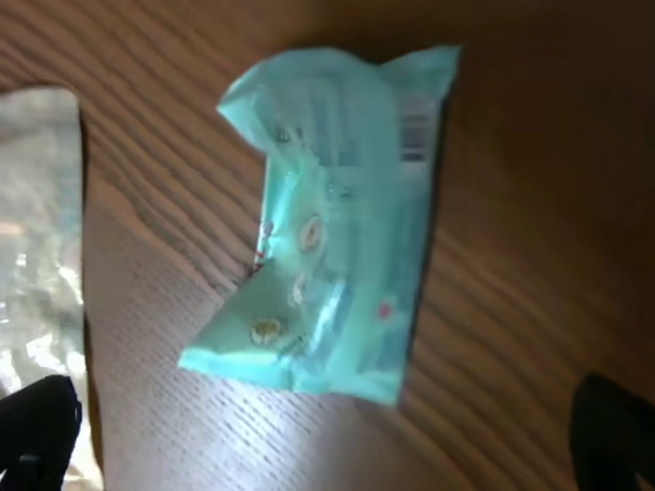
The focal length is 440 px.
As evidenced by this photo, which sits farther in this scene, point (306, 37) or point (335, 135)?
point (306, 37)

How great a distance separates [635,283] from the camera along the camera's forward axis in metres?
0.170

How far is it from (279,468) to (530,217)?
0.149m

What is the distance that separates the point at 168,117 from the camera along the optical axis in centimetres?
17.4

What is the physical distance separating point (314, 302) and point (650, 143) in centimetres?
12.8

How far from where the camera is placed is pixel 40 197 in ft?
0.568

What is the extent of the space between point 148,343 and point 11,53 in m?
0.137

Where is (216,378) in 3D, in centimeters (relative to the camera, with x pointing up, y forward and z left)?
(-5.9, 19.2, 5.0)

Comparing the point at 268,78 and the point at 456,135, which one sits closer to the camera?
the point at 268,78

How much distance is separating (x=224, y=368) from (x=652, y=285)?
15.6 centimetres

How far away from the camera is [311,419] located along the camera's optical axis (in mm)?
192

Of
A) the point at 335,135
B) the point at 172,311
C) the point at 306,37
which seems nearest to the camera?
the point at 335,135

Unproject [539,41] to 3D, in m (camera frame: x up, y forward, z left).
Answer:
(0.070, 0.158, -0.072)

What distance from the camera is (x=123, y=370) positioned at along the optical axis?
19.6 cm

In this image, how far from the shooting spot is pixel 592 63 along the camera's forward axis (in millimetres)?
158

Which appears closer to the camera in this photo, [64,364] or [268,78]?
[268,78]

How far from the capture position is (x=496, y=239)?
172 millimetres

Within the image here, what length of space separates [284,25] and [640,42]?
0.121 metres

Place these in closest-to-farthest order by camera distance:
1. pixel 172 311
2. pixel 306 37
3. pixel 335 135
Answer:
pixel 335 135, pixel 306 37, pixel 172 311

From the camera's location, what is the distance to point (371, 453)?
0.193 meters

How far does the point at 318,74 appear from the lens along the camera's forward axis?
0.136 meters

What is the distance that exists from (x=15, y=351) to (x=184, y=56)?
14.6 cm

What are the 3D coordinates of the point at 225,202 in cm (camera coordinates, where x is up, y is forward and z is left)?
(1.8, 17.8, 4.2)
